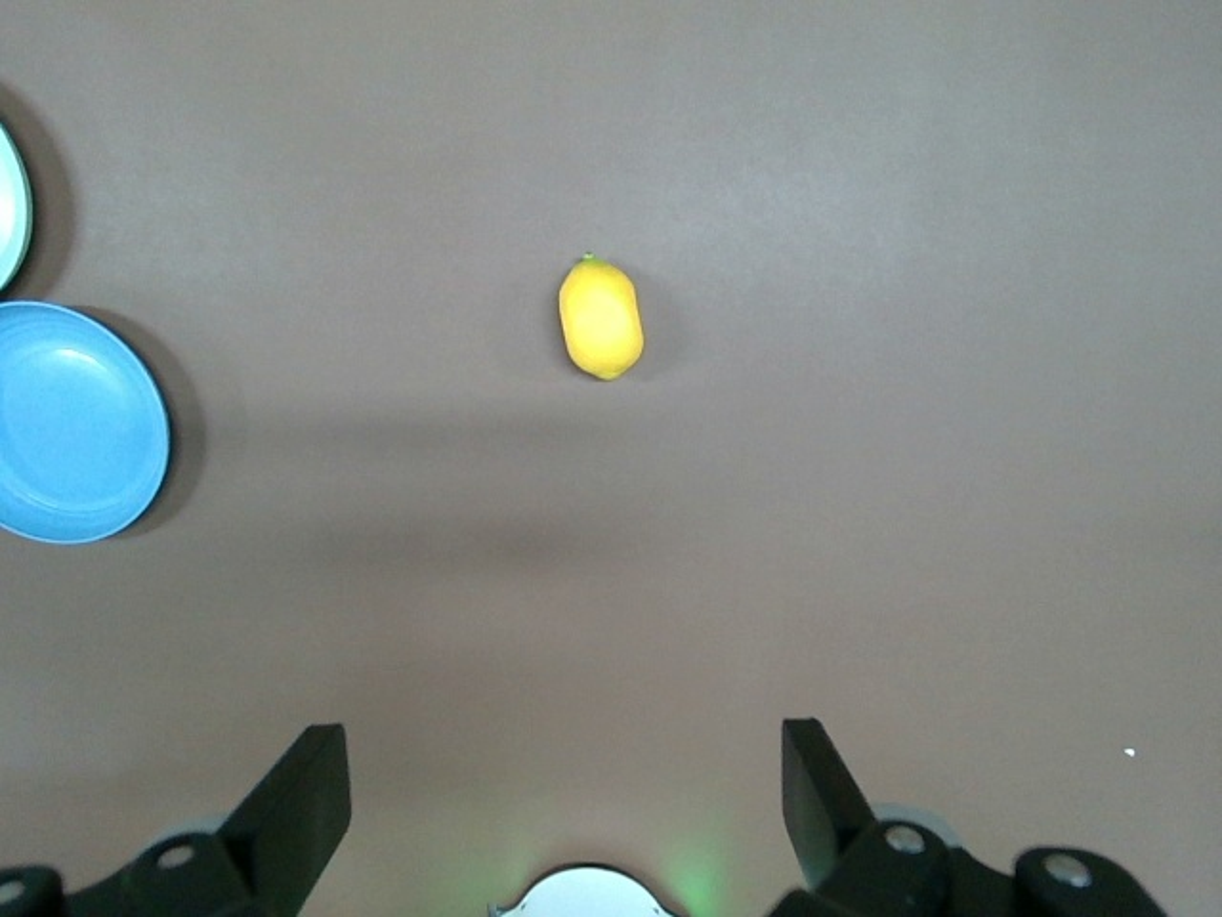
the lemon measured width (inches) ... 2.2
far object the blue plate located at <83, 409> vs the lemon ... blue plate
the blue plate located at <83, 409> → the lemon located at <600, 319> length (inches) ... 17.3
